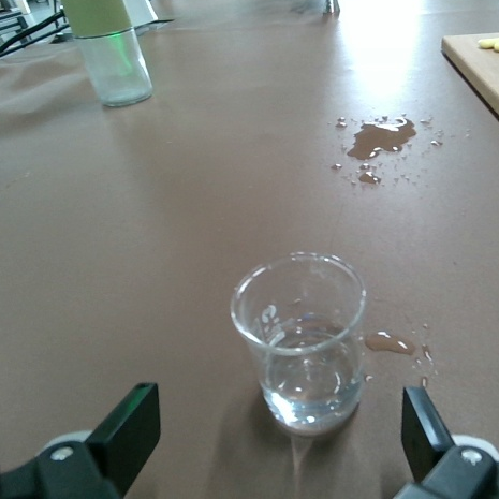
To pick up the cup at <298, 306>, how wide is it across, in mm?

54 millimeters.

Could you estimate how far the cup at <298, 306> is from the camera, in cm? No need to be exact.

23 centimeters.

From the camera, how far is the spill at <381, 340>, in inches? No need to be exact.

8 inches.

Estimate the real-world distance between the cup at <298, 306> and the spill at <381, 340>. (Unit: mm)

50 millimeters.

